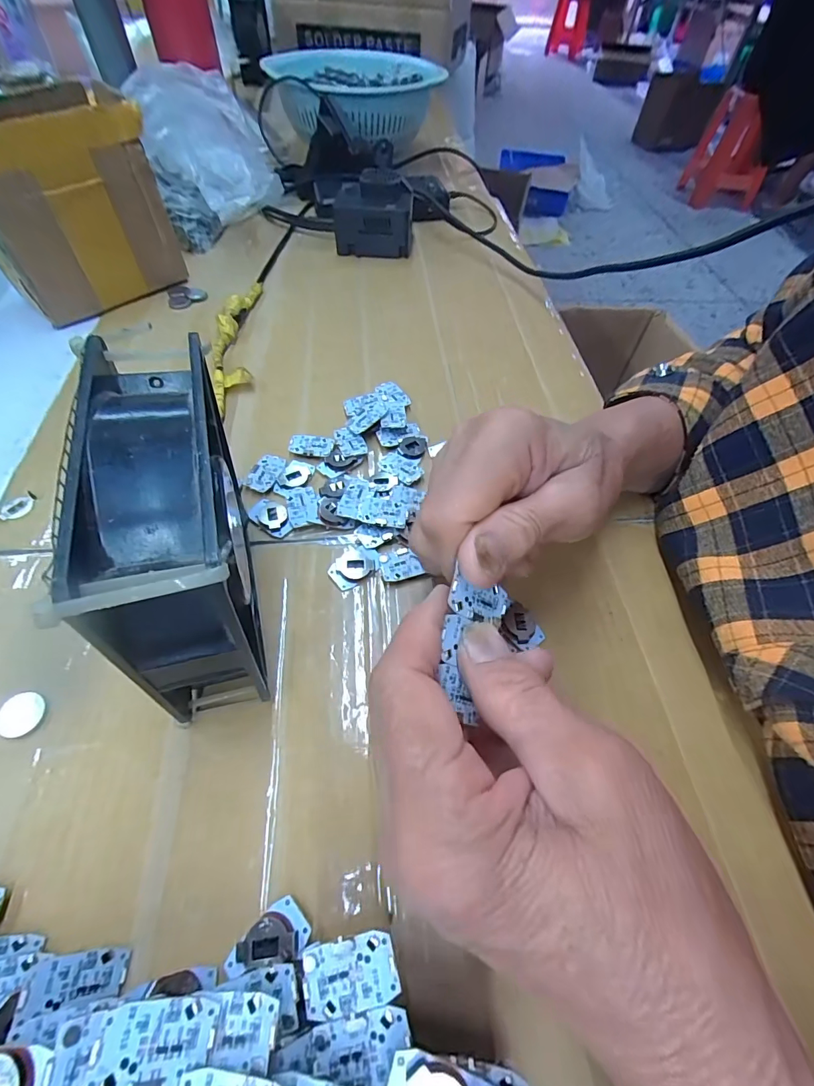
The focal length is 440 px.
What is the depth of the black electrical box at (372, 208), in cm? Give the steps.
Endpoints: (372, 168), (372, 258)
True size ~ 9.3 cm
Size in pixels = 258 - 168 = 90 px
Depth = focal length * true size / size in pixels = 440 * 9.3 / 90 = 45.5 cm
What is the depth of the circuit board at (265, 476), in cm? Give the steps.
Endpoints: (278, 456), (252, 490)
True size ~ 2.8 cm
Size in pixels = sqrt((278 - 252)**2 + (490 - 456)**2) = 43 px
Depth = focal length * true size / size in pixels = 440 * 2.8 / 43 = 28.7 cm
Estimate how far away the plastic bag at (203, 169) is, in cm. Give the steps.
Endpoints: (140, 68), (211, 248)
True size ~ 18.9 cm
Size in pixels = sqrt((211 - 140)**2 + (248 - 68)**2) = 193 px
Depth = focal length * true size / size in pixels = 440 * 18.9 / 193 = 43.1 cm
